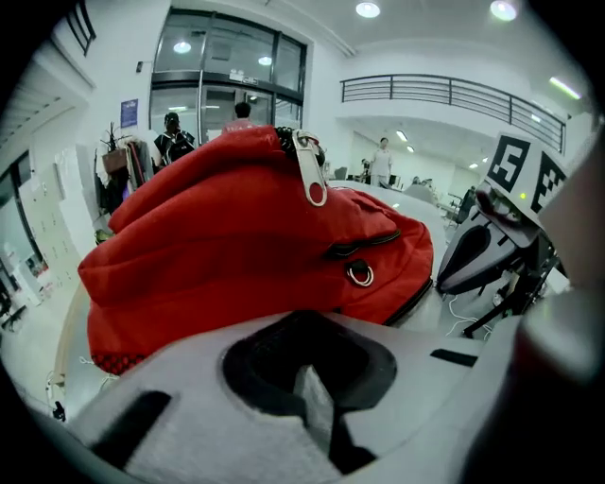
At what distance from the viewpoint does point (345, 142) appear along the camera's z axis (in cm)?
418.9

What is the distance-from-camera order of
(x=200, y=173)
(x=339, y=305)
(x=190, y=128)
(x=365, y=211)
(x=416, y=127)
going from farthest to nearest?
(x=416, y=127) > (x=190, y=128) > (x=365, y=211) > (x=339, y=305) > (x=200, y=173)

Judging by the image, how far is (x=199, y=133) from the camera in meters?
1.94

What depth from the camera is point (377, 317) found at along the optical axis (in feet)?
0.39

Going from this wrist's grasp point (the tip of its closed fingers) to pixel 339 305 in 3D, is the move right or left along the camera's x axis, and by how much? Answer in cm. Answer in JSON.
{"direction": "right", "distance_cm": 2.6}

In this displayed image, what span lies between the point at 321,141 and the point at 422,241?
442.4cm

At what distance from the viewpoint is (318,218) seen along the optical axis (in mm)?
100

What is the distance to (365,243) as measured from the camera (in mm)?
151

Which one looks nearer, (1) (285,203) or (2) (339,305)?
(1) (285,203)

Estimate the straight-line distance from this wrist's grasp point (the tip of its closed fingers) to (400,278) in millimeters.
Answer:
112

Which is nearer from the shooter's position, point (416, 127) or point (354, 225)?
point (354, 225)

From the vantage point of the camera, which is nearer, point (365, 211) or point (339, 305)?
point (339, 305)

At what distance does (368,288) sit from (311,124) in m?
4.29

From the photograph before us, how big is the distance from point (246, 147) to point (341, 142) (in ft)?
17.28

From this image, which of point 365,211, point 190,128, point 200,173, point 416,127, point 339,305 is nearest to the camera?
point 200,173

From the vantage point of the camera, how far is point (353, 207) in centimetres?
12.6

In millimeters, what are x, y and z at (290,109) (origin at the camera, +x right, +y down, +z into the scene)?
(-304, -3434, 2914)

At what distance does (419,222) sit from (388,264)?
13.3cm

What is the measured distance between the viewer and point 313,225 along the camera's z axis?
98 mm

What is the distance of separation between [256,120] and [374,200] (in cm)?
359.1

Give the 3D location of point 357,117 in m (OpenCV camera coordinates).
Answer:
(1.574, -3.532, 3.166)

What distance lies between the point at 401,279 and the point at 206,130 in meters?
3.43

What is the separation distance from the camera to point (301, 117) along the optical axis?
10.299 feet

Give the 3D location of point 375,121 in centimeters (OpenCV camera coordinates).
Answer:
(210.0, -345.0, 311.7)

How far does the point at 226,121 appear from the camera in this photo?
2154 mm

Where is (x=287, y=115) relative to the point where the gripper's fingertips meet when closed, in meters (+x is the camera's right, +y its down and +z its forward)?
(-0.382, -3.284, 2.853)
